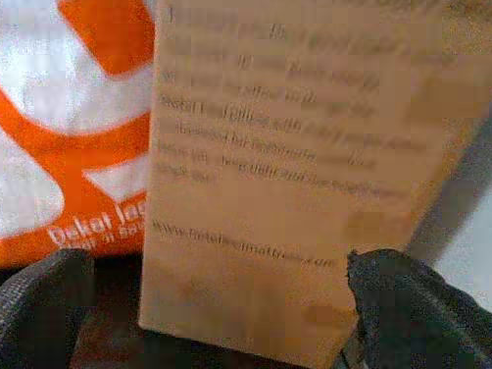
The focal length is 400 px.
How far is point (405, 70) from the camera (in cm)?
17.2
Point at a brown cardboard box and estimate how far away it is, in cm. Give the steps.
Pixel: (316, 117)
Edges: (151, 166), (442, 182)
Apparent size = √((442 - 151)² + (182 - 166)²) = 291 px
Real size ≈ 15.2 cm
Depth = focal length · real size / apparent size = 400 · 15.2 / 291 = 20.9 cm
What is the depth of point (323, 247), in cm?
23.7
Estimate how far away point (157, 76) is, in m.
0.195
